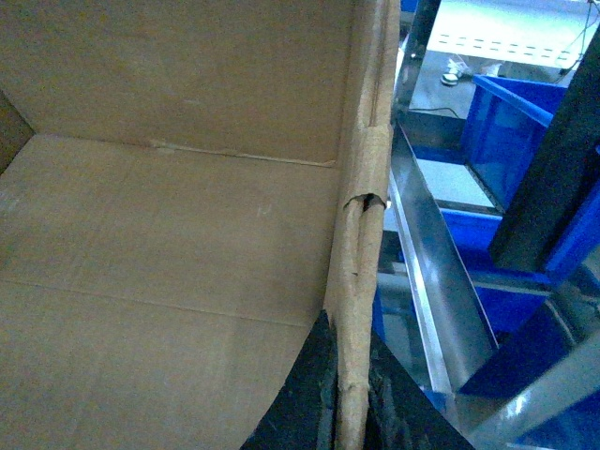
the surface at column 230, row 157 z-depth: 33.6 centimetres
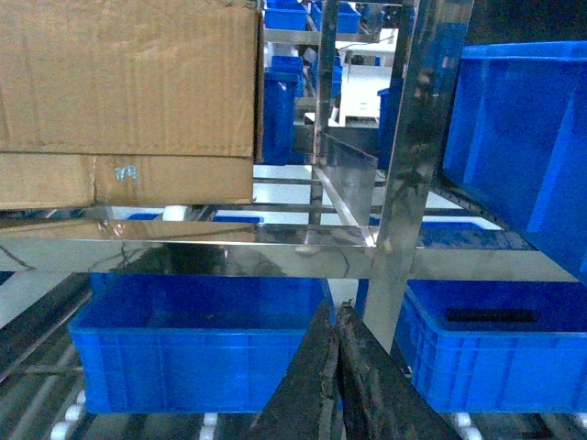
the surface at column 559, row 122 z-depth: 29.9 centimetres
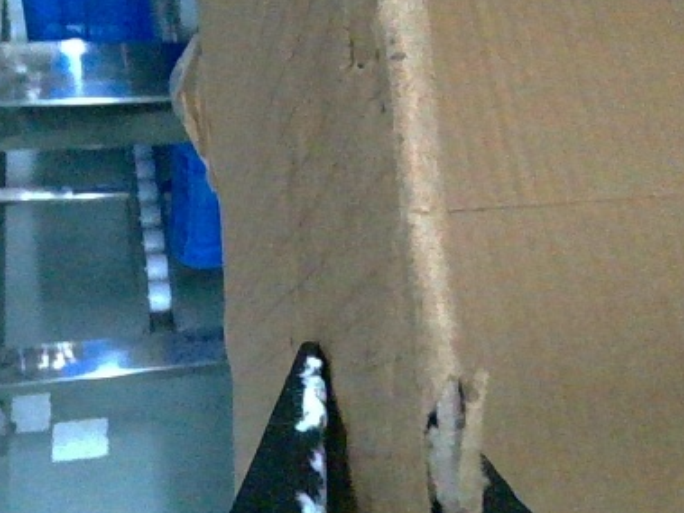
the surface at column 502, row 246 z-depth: 28.4 centimetres
